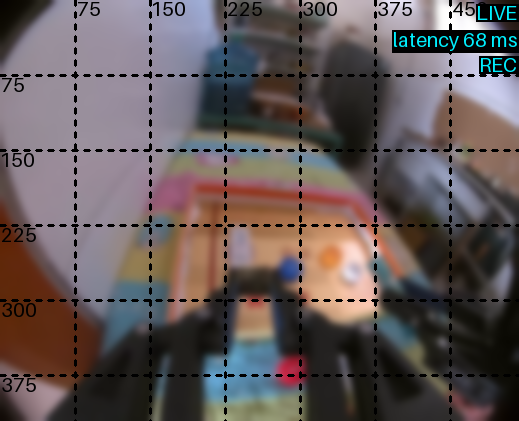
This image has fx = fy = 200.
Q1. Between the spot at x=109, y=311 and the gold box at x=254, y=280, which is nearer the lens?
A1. The gold box at x=254, y=280

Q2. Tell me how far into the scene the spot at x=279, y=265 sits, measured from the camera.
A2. 24.9 cm

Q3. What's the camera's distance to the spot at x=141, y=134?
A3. 25.0 cm

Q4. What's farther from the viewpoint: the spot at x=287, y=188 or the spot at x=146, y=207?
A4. The spot at x=287, y=188

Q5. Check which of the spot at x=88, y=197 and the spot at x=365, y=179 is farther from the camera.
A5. The spot at x=365, y=179

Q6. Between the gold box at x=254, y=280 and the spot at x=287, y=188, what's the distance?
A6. 32.4 cm

